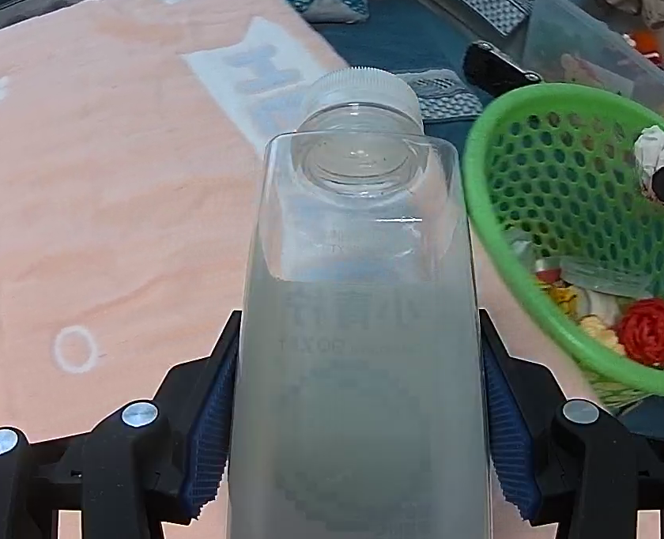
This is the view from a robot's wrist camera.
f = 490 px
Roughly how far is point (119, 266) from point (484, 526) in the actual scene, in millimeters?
Roughly 228 mm.

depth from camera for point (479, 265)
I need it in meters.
0.265 m or so.

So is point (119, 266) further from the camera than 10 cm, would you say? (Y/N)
Y

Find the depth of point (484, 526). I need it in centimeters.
Approximately 8.4 cm.

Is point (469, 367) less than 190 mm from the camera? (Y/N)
Y

